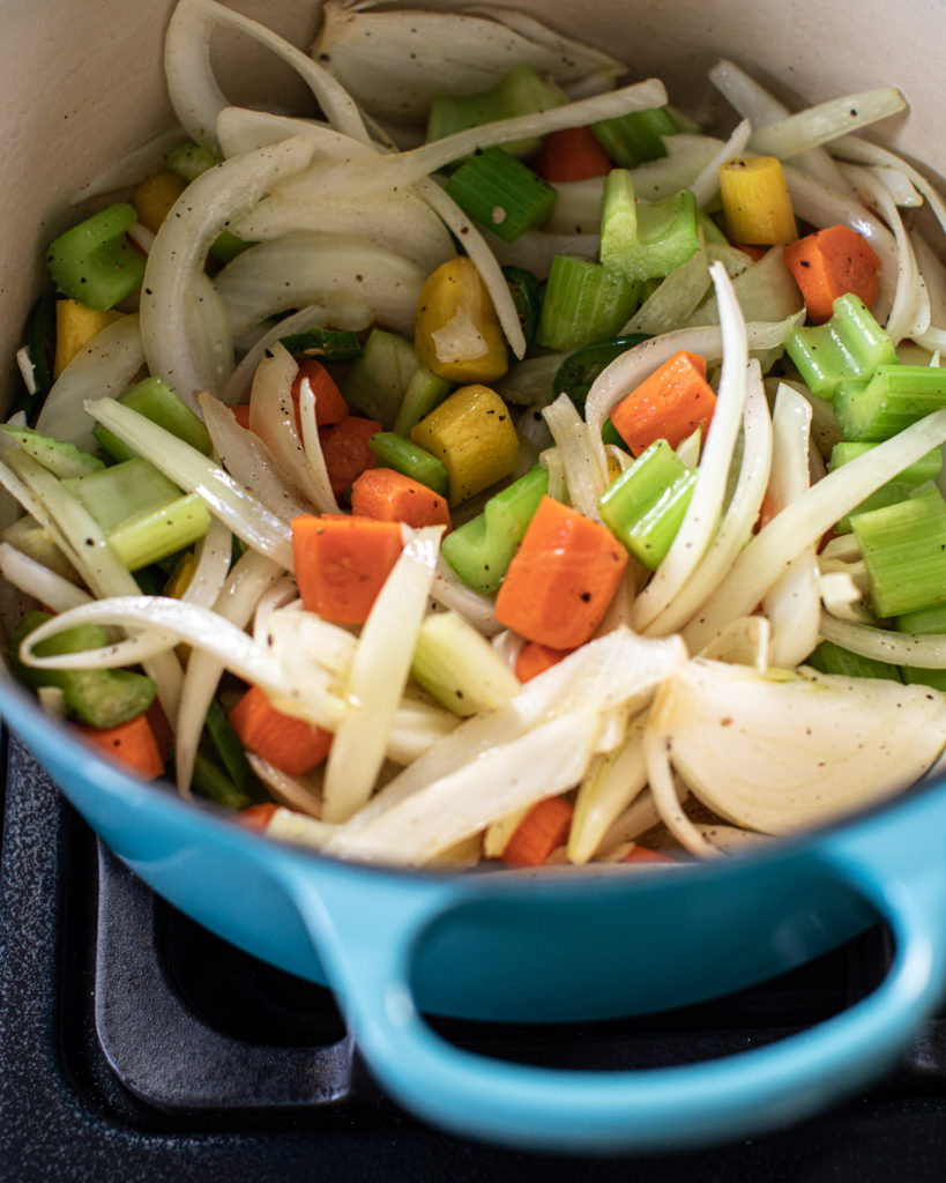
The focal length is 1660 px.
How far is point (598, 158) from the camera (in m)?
0.376
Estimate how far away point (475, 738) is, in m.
0.293
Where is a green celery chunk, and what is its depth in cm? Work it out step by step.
Location: (84, 684)
Edges: (15, 631), (140, 713)
Apparent size = √((140 - 15)² + (713 - 631)²) = 149 px
Physical size ≈ 2.6 cm
Depth = focal length × physical size / apparent size = 1660 × 2.6 / 149 = 29.0 cm
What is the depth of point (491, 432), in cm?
34.2
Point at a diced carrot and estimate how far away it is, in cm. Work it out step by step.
Location: (560, 578)
Edges: (536, 640), (583, 515)
Apparent size = √((583 - 536)² + (640 - 515)²) = 134 px
Physical size ≈ 2.5 cm
Depth = focal length × physical size / apparent size = 1660 × 2.5 / 134 = 31.0 cm
